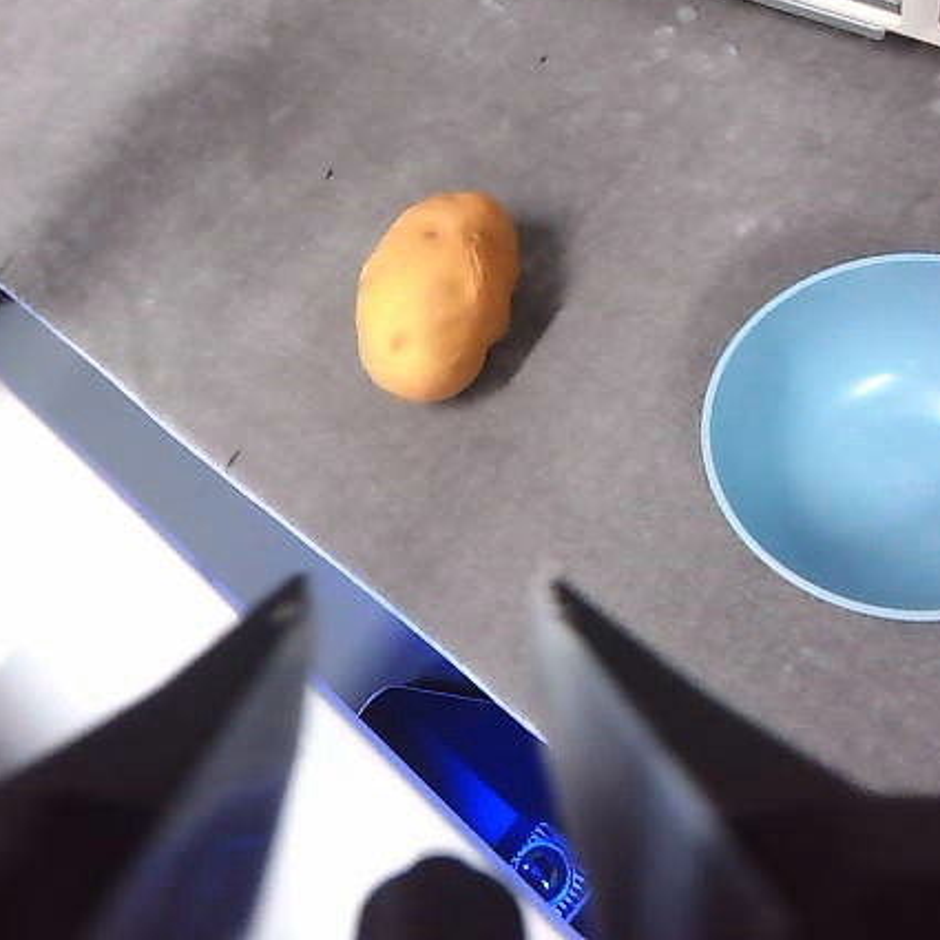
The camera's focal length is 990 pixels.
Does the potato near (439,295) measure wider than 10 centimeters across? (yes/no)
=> No
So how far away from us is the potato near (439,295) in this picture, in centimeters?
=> About 40.0 centimeters
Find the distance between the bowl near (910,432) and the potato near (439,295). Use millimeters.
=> About 182 millimeters
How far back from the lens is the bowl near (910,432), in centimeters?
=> About 36.1 centimeters
